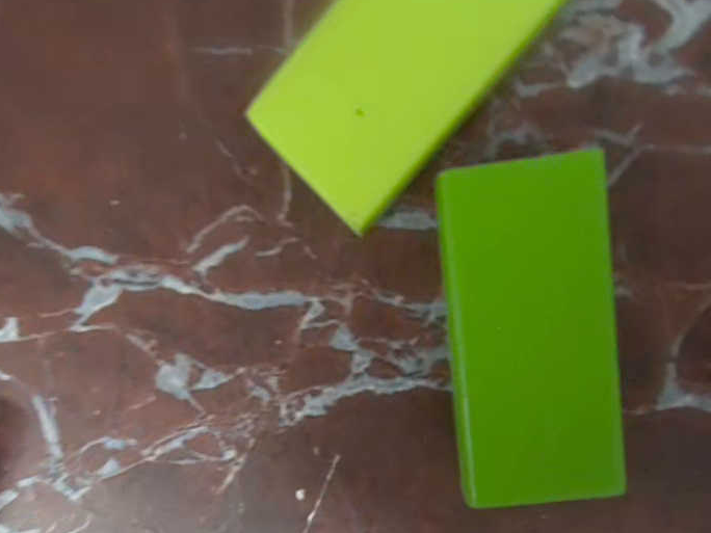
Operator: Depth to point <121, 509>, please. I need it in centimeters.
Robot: 14.9 centimeters
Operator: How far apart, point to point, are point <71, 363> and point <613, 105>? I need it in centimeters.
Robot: 12.4 centimeters
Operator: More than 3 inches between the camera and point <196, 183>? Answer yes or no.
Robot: yes
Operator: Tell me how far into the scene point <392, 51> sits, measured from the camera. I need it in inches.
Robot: 5.4 inches
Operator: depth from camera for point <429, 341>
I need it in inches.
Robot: 5.8 inches
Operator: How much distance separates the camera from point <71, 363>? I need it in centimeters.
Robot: 15.1 centimeters
